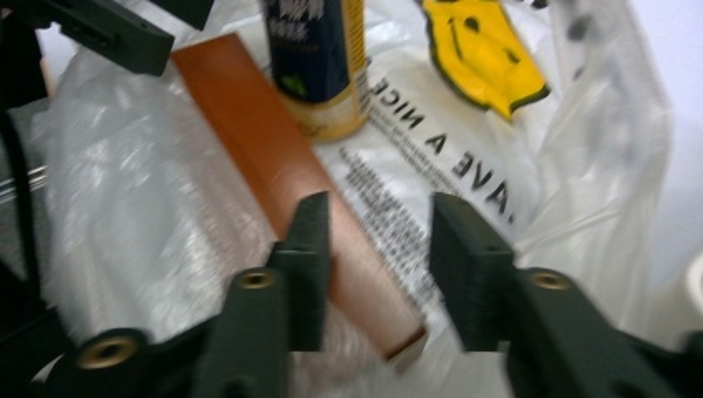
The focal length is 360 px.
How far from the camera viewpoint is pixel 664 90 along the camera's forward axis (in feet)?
0.78

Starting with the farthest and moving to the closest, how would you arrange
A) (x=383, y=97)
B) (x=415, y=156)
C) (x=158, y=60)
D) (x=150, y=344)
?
1. (x=383, y=97)
2. (x=415, y=156)
3. (x=158, y=60)
4. (x=150, y=344)

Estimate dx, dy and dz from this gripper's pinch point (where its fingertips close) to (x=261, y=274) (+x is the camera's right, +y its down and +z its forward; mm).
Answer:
(-26, 8, -44)

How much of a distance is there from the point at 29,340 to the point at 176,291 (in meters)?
0.34

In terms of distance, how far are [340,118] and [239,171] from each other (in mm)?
71

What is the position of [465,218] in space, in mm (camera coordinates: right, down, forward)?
(28, 5, 89)

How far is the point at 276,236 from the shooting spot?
5.20 inches

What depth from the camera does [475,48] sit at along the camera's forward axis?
0.22 meters

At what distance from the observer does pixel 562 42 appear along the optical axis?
0.894 ft

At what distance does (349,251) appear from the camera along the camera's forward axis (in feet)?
0.38

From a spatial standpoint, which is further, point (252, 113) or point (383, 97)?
point (383, 97)

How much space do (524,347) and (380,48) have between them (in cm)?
25.5

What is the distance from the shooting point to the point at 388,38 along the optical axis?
284 mm

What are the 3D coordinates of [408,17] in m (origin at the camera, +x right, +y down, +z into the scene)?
(0.050, -0.155, 0.307)

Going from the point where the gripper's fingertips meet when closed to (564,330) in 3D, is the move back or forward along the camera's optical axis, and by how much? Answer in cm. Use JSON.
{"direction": "back", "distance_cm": 5.7}

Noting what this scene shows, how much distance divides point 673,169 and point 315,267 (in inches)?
8.75

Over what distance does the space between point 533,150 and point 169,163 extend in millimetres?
190

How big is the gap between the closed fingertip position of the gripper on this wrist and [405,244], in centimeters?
6.4

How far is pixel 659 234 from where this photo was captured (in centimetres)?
17.2

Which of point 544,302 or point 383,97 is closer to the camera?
point 544,302

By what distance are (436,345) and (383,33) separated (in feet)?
0.80

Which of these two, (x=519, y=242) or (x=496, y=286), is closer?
(x=496, y=286)

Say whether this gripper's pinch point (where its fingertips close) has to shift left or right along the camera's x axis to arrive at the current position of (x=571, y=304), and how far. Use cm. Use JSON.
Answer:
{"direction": "right", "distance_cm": 2.9}

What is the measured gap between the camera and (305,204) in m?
0.10

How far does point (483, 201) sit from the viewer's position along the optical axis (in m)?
0.18

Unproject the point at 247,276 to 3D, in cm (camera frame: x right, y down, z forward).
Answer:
(-1.9, 1.5, 6.8)

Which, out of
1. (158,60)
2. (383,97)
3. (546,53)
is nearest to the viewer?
(158,60)
